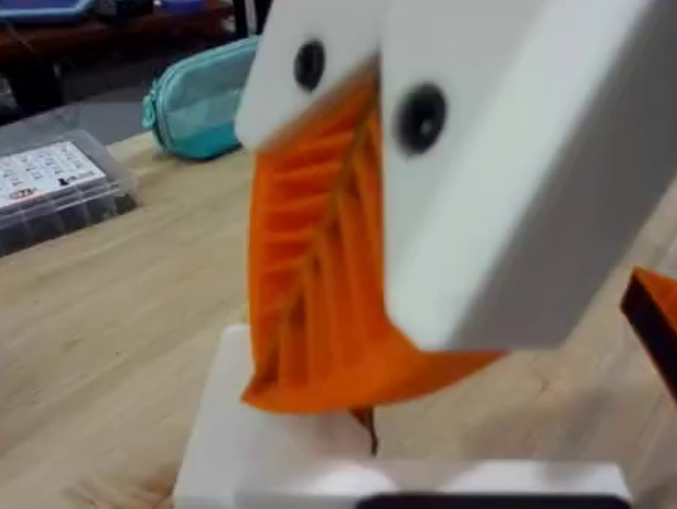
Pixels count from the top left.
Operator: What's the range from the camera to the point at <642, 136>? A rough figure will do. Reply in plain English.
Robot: The point at <642, 136> lies at roughly 8 centimeters from the camera.
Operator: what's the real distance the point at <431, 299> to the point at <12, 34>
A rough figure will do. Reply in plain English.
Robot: A string stretched from the point at <431, 299> to the point at <12, 34> would measure 153 centimeters.
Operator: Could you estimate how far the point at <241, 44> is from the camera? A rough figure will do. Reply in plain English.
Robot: The distance from the camera to the point at <241, 44> comes out to 63 centimeters.
